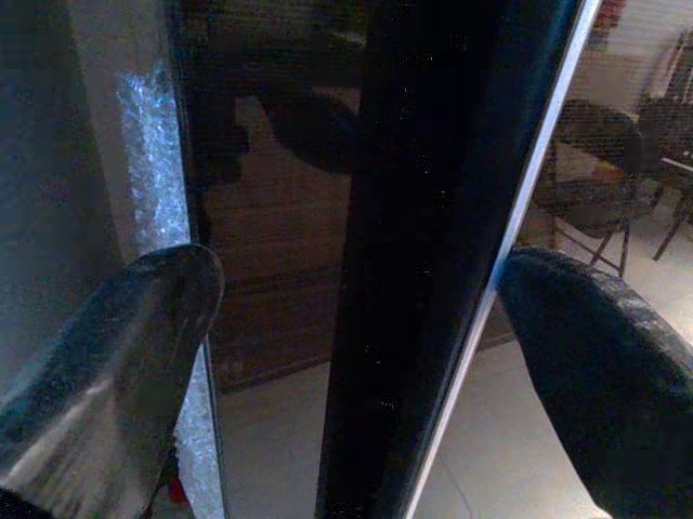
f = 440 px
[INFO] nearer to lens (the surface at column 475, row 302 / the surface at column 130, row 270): The surface at column 130, row 270
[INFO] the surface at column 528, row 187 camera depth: 9.0 cm
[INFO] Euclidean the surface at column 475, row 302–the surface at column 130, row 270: 7.5 cm
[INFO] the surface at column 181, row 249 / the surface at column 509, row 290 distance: 7.2 cm
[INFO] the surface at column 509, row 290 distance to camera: 10.0 cm
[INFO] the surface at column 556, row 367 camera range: 8.0 cm
